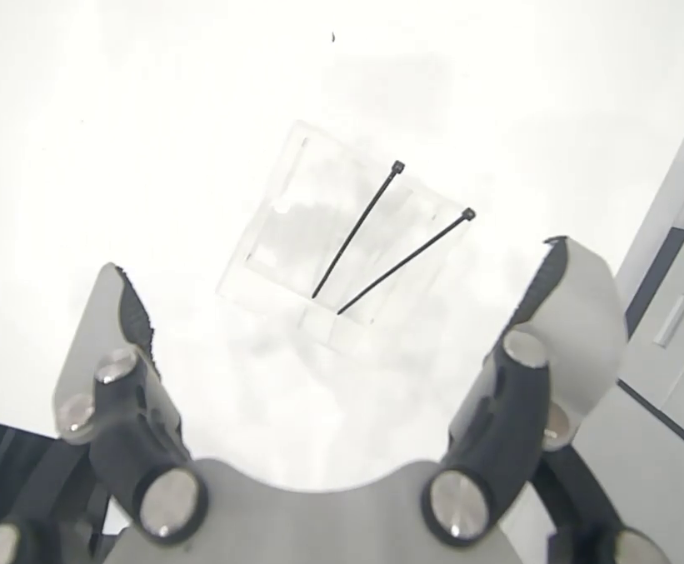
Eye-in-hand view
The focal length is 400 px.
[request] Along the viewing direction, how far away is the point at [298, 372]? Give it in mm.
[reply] 242
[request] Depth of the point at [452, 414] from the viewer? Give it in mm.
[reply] 254
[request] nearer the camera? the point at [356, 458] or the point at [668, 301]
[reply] point at [356, 458]
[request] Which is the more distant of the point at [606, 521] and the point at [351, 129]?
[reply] point at [351, 129]
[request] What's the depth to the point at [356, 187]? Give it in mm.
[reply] 206
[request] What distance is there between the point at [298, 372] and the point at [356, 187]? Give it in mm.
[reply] 120
